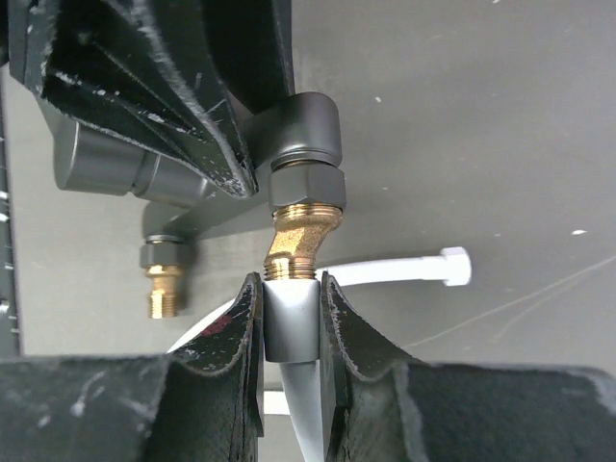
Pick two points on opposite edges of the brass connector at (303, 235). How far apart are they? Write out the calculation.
Actual size ≈ 2.6 cm
Edge pixels: (295, 278), (310, 204)
Apparent size = √((310 − 295)² + (278 − 204)²) = 76 px
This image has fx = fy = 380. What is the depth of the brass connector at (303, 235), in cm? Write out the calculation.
Distance from the camera = focal length × actual size / apparent size = 380 × 2.6 / 76 = 13.0 cm
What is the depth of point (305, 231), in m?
0.13
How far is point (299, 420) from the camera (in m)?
0.12
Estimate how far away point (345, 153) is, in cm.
26.3
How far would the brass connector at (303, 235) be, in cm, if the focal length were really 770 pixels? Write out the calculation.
Distance from the camera = focal length × actual size / apparent size = 770 × 2.6 / 76 = 26.3 cm
